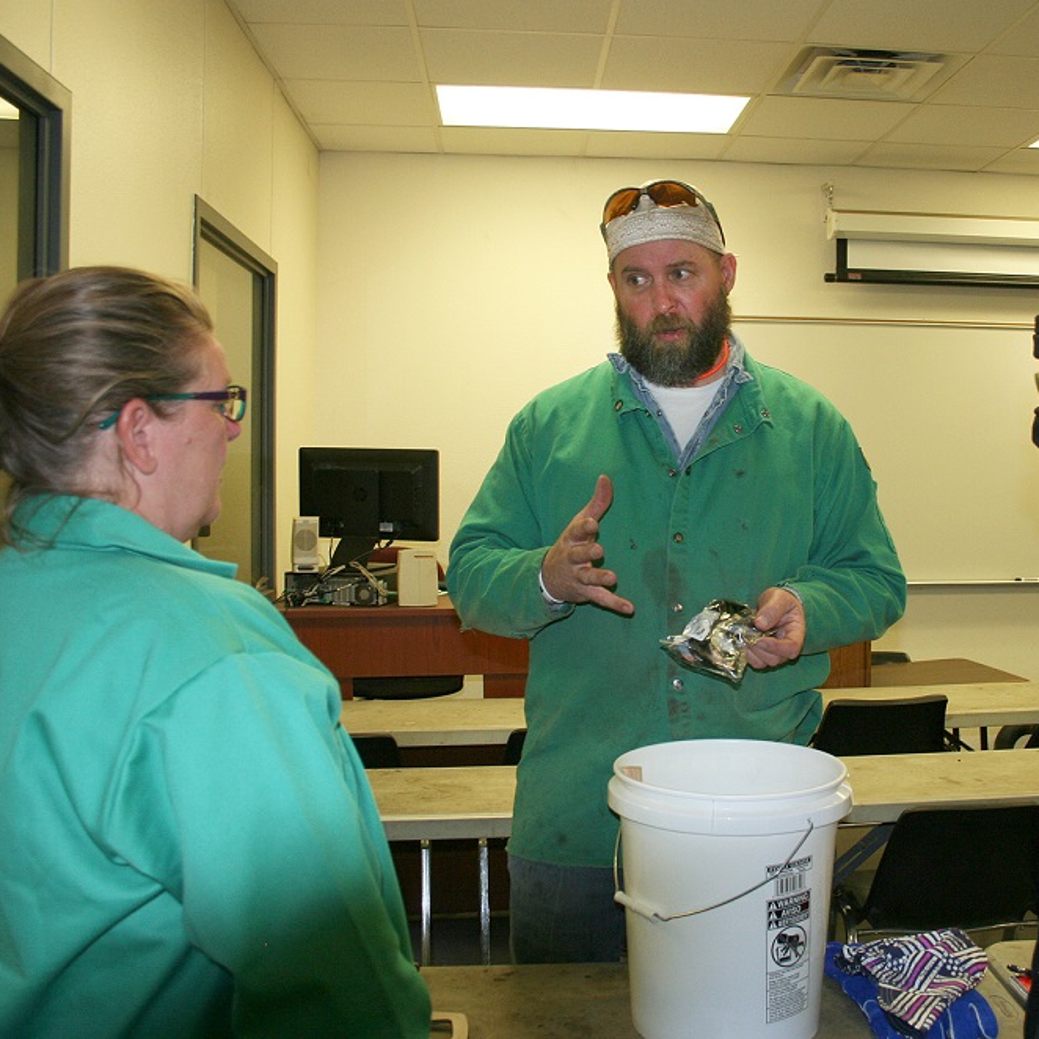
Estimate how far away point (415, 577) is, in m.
4.496
